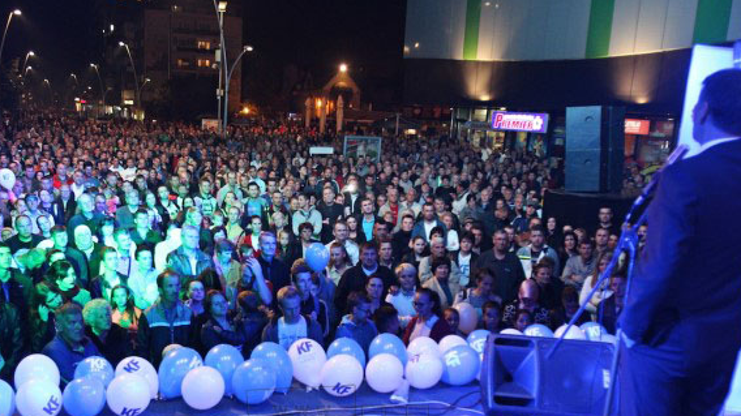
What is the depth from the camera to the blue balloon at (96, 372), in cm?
430.5
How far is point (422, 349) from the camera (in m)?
4.887
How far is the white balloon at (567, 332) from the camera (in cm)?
508.4
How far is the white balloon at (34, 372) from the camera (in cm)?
428.5
